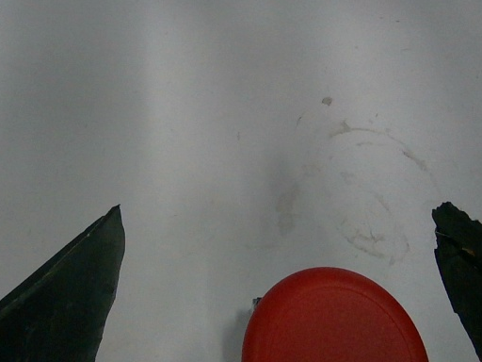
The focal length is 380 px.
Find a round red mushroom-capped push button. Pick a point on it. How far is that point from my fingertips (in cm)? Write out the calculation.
Where the fingertips would meet: at (275, 231), depth ≈ 10.0 cm
Round red mushroom-capped push button: at (336, 320), depth ≈ 8.0 cm
Ahead = object depth − fingertip depth = 8.0 − 10.0 = -2.0 cm
Right of the fingertips ≈ 1.1 cm
Down from the fingertips ≈ 1.5 cm
Straight-line distance = √(ahead² + right² + down²) = √((-2.0)² + 1.1² + 1.5²) = 2.7 cm
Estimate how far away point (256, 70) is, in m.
0.21
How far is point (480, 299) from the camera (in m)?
0.08
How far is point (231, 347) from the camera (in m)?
0.14
